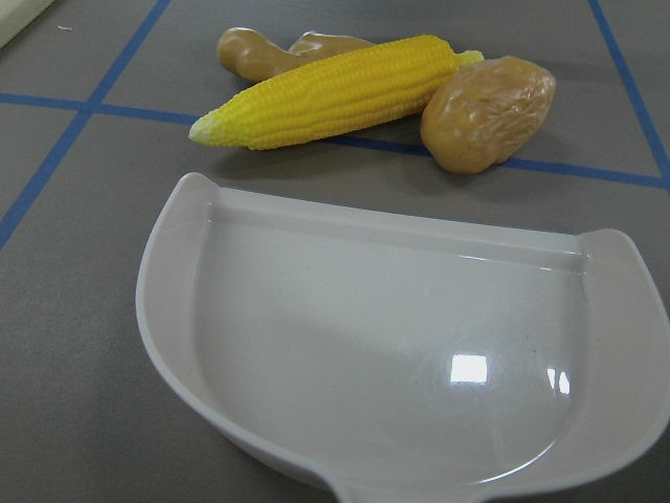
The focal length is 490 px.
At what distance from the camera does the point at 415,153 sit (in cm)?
32.3

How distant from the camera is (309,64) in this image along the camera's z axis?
306mm

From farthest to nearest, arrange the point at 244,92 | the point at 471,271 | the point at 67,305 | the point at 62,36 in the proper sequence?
the point at 62,36, the point at 244,92, the point at 471,271, the point at 67,305

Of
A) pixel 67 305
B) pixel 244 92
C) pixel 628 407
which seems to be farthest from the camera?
pixel 244 92

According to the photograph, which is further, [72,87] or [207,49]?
[207,49]

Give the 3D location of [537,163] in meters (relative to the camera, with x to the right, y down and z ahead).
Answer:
(0.135, -0.060, 0.325)

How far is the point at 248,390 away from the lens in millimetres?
219

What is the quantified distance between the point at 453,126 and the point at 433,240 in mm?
69

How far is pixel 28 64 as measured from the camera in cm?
35.8

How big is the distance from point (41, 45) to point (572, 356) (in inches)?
16.71

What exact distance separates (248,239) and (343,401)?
0.344 ft

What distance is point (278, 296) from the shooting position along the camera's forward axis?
250 mm

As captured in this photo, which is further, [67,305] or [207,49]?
[207,49]

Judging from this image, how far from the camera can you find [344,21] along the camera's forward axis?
16.60 inches

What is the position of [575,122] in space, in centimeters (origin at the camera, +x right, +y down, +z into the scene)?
(17.5, -9.7, 35.5)

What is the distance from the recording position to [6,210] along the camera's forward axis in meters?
0.274

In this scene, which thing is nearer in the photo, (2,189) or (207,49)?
(2,189)

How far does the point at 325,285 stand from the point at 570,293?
0.132 metres

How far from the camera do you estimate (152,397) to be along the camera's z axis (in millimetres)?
215

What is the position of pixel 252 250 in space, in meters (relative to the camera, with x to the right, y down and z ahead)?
(-0.045, -0.002, 0.266)

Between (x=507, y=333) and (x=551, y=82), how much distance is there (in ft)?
0.541

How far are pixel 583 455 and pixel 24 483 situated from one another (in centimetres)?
22.9

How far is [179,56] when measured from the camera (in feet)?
1.234
